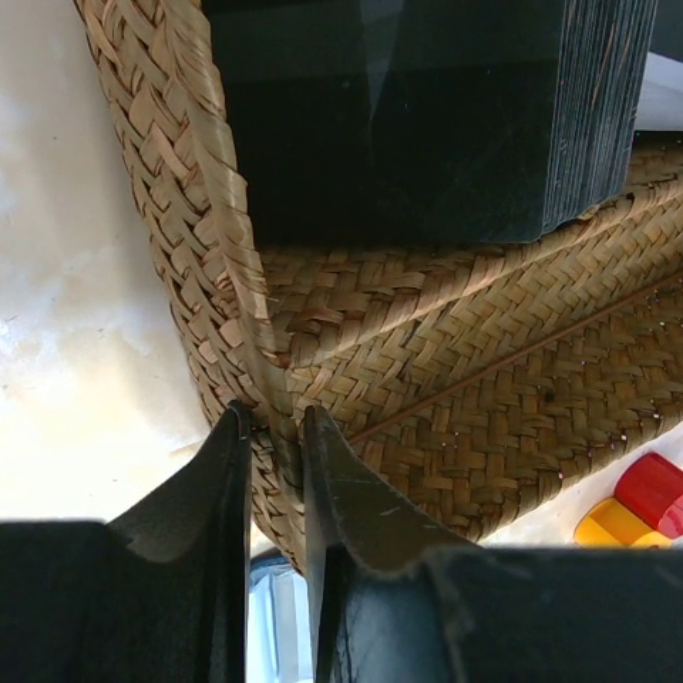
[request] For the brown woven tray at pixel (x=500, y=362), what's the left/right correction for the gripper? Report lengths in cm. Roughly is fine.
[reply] right by 8cm
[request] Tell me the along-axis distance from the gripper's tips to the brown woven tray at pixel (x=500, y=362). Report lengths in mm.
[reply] 63mm
